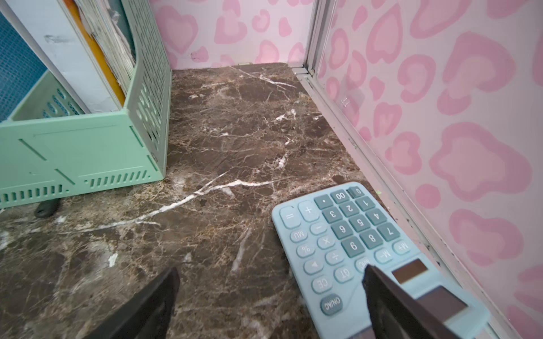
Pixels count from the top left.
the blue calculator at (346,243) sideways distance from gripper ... 7 centimetres to the right
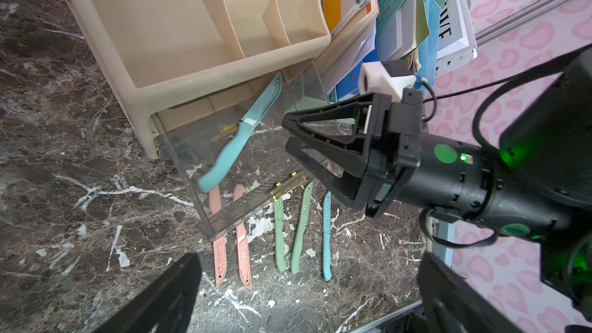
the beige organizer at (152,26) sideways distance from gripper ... 13 centimetres to the left
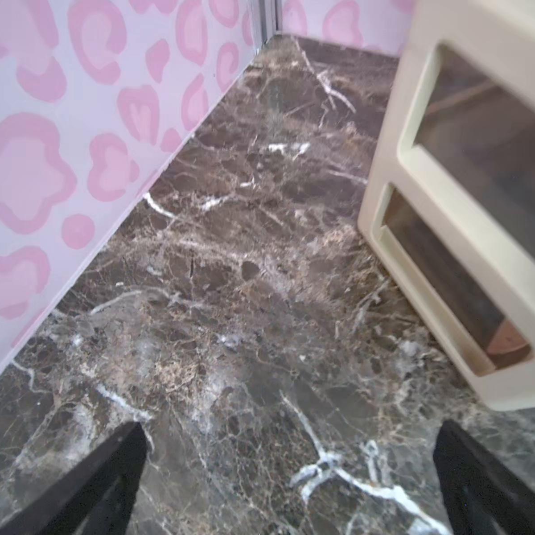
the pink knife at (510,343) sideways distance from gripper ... 12 centimetres to the right
